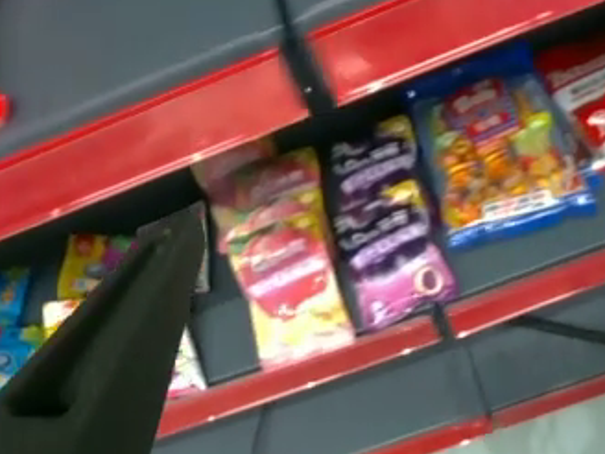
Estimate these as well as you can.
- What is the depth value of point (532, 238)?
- Around 0.631 meters.
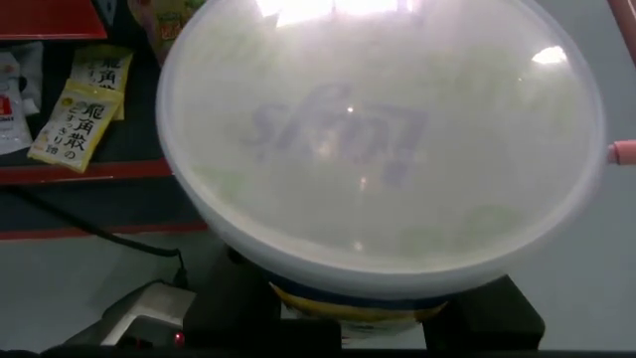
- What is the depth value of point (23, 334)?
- Around 1.025 meters.
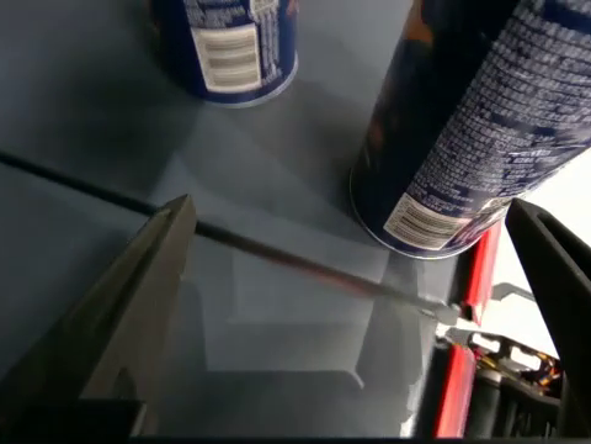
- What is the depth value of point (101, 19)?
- Around 0.224 meters.
